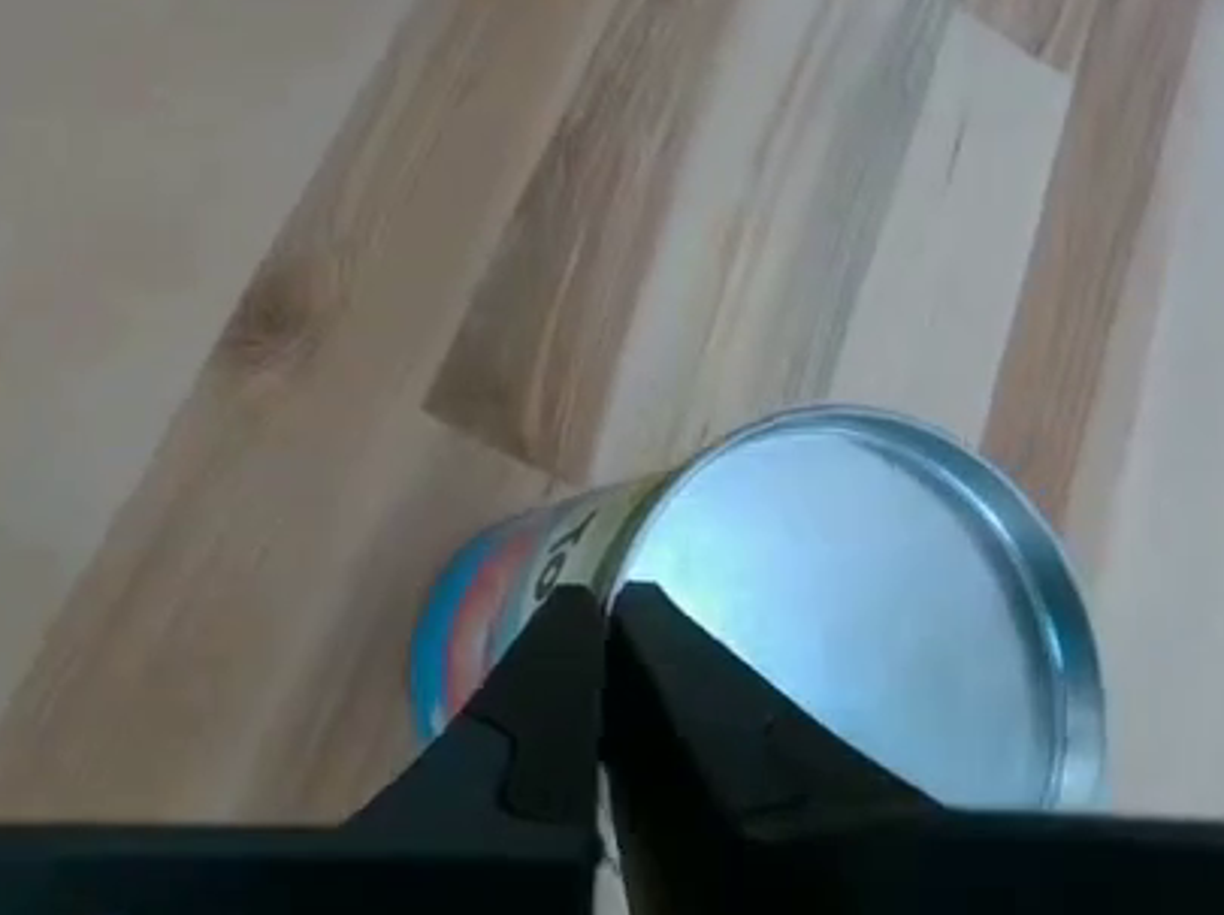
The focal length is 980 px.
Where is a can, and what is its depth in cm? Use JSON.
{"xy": [841, 545], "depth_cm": 13.2}
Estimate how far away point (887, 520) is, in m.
0.134
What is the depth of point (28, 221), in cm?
19.6
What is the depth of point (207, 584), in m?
0.191
